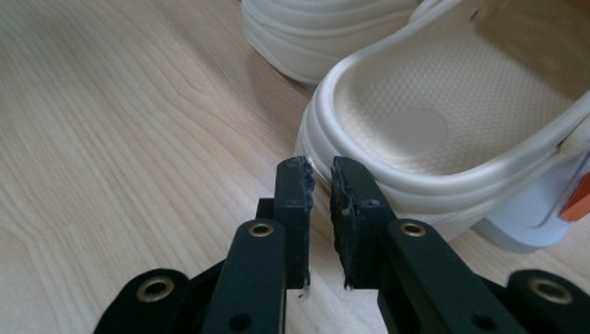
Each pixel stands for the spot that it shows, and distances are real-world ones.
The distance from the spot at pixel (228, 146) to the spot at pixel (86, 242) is 8.6 centimetres.
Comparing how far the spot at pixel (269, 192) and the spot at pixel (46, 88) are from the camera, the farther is the spot at pixel (46, 88).
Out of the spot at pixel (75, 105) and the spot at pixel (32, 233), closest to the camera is the spot at pixel (32, 233).
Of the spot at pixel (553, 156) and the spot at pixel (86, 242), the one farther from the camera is the spot at pixel (86, 242).
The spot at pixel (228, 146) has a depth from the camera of 17.9 centimetres.
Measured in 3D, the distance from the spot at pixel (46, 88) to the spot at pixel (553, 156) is 27.1 centimetres.
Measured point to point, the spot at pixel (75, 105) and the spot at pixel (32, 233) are 8.2 centimetres apart.
